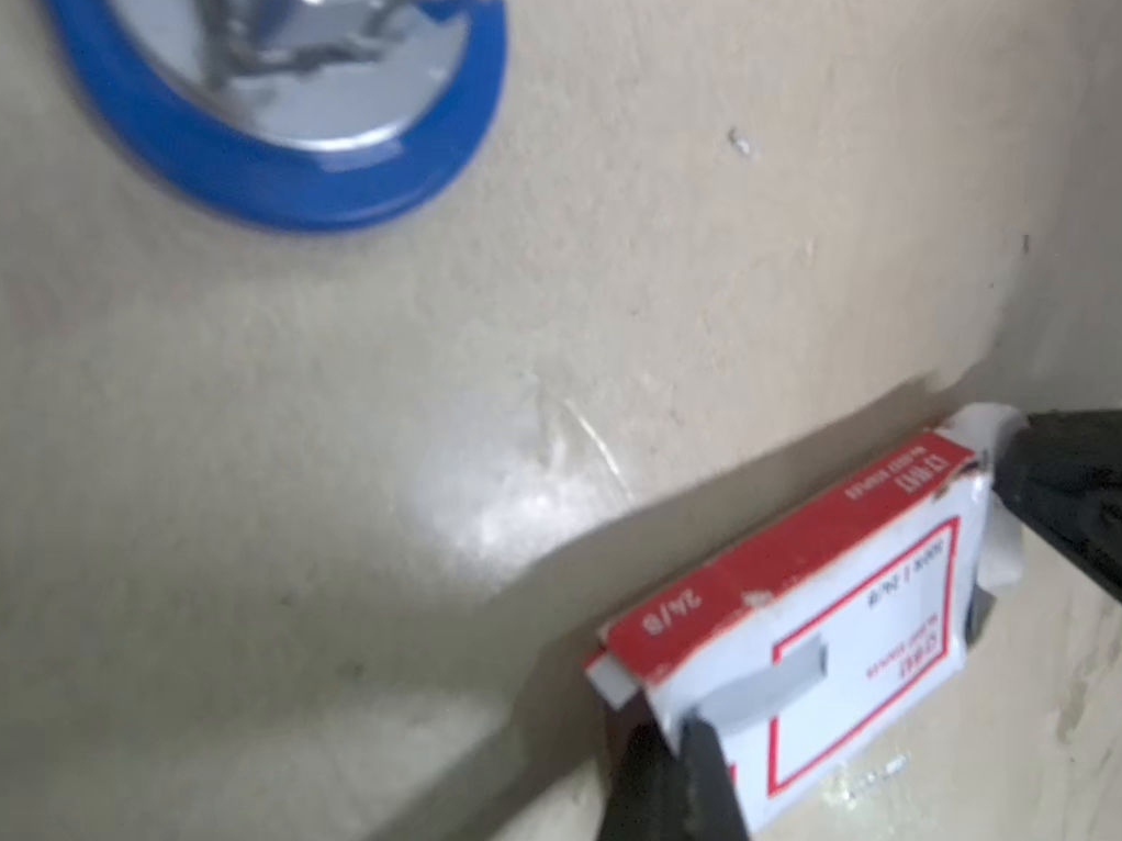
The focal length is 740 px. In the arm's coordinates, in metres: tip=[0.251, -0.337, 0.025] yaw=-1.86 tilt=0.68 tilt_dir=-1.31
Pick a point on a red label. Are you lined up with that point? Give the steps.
Red label: pixel (796, 547)
Going straight down, the gripper lands at: (614, 721)
Gap right in the picture ≈ 0.023 m
Gap up in the picture ≈ 0.022 m
Picture right, in the arm's axes = (cos(yaw), sin(yaw)) = (cos(-1.86), sin(-1.86)) = (-0.285, -0.958)
Picture up, in the arm's axes = (-sin(yaw), cos(yaw)) = (0.958, -0.285)
Move = gap right · picture right + gap up · picture up = 0.023 · (-0.285, -0.958) + 0.022 · (0.958, -0.285) = (0.015, -0.028) m
Target = tip + move = (0.251, -0.337) + (0.015, -0.028) = (0.266, -0.365) m
Length of the move = √(0.015² + (-0.028)²) = 0.032 m
Lined up (within 0.02 m)? 0.032 ≥ 0.02, so no
